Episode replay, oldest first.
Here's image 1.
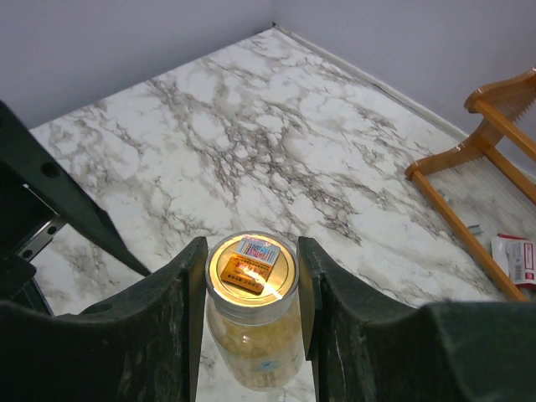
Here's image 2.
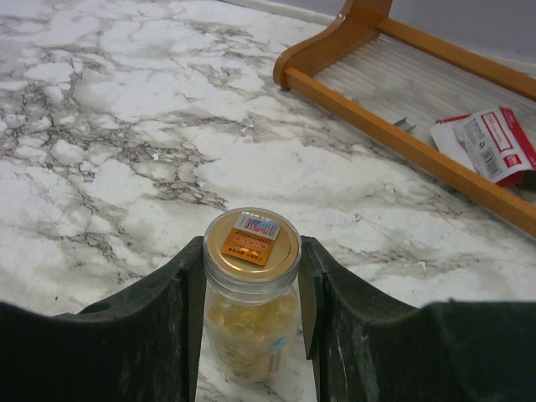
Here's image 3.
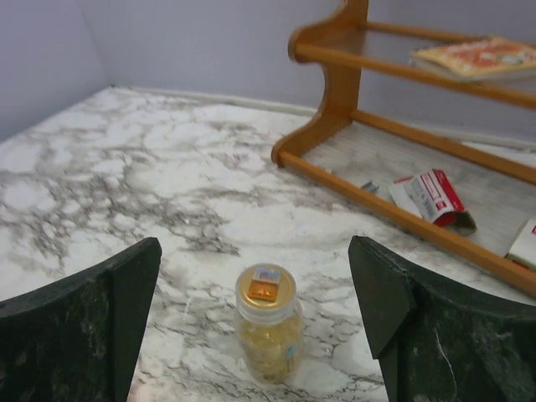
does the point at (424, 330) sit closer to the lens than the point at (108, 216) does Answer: yes
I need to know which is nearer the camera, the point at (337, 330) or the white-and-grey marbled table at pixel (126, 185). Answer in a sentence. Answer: Pretty sure it's the point at (337, 330).
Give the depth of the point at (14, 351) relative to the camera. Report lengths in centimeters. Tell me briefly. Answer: Looks like 6.2 centimeters.
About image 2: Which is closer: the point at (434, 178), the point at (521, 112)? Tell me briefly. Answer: Closer: the point at (434, 178)
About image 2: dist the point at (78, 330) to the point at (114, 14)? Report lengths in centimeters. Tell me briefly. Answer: About 54.0 centimeters apart.
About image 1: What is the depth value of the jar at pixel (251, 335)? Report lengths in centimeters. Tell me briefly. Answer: Roughly 13.9 centimeters.
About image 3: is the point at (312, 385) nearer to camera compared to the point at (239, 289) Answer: no
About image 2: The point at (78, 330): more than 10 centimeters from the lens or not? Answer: no
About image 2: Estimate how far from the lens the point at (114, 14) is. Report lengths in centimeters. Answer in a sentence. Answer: The depth is 46.1 centimeters.
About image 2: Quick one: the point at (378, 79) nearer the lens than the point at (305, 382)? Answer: no
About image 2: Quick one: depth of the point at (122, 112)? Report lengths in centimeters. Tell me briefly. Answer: 33.2 centimeters.
